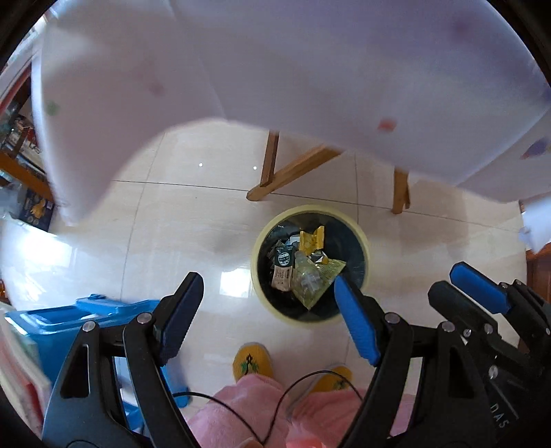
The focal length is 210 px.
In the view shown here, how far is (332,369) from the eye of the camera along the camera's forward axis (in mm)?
569

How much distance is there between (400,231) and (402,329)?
2.698ft

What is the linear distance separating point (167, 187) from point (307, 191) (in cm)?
55.5

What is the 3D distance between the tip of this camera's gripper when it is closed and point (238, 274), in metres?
0.60

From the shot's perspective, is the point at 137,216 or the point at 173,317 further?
the point at 137,216

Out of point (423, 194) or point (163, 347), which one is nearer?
point (163, 347)

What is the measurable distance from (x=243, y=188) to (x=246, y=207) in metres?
0.08

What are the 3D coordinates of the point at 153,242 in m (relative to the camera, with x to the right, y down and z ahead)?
(-0.449, 0.092, 0.725)

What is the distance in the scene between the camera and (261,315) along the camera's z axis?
66.5 centimetres

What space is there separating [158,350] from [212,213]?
0.72 metres

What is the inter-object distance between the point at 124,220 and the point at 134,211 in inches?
2.52

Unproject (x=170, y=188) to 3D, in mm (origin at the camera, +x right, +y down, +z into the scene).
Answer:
(-402, -119, 785)

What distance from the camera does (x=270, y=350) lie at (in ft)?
2.06

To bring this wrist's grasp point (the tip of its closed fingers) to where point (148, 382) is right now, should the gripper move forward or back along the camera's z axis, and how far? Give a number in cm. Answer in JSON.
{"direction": "back", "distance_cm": 8.7}

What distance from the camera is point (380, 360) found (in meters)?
0.06

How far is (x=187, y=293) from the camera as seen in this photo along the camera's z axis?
0.311 feet

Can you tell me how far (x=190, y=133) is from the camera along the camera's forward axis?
2.814 feet

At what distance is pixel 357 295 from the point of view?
3.72 inches

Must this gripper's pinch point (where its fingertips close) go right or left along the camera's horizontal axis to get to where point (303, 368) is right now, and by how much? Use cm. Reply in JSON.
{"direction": "right", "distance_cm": 11.8}

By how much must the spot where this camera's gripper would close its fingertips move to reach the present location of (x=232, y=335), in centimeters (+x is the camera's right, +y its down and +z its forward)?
(-13.0, 36.9, 51.1)

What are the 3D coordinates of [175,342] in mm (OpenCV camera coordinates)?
(-42, 55, 75)

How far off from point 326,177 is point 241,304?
22.15 inches

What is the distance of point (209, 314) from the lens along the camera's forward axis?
661mm

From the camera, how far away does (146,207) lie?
762 millimetres
